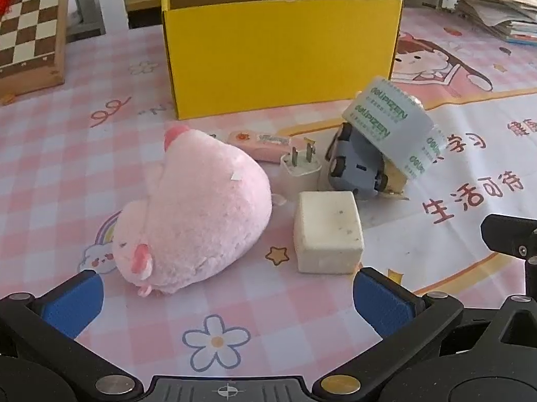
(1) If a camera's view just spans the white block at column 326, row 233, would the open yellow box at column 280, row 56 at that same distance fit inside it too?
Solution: No.
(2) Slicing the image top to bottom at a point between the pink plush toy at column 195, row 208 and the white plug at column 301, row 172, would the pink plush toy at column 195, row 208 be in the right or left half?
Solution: Left.
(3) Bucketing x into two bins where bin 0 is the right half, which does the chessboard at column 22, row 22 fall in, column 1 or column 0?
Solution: Column 1.
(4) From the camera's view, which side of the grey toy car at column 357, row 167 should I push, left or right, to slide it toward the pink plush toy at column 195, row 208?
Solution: Right.
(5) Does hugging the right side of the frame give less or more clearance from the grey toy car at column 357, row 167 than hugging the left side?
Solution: Less.
